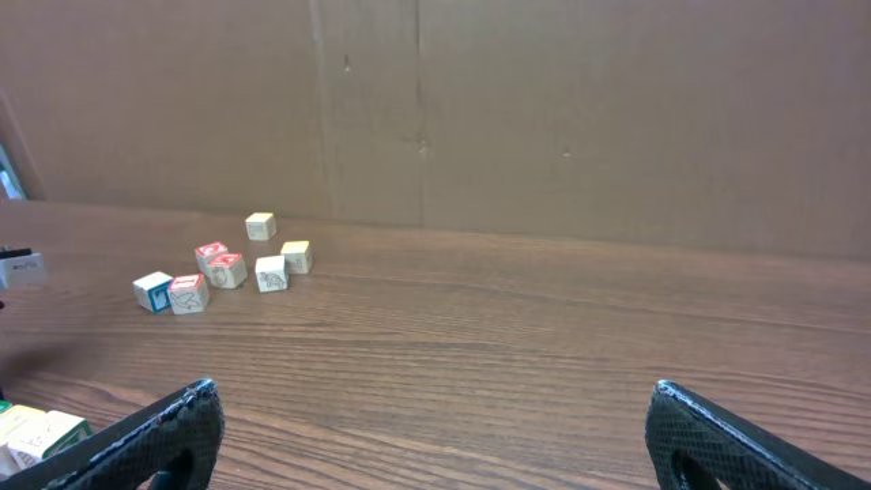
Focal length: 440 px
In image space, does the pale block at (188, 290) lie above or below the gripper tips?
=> Above
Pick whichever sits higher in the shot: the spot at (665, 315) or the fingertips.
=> The spot at (665, 315)
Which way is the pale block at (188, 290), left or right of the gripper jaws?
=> Left
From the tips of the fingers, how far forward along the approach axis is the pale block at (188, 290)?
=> 319 millimeters
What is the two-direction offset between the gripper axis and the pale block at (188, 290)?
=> Left 253 millimeters / down 162 millimeters
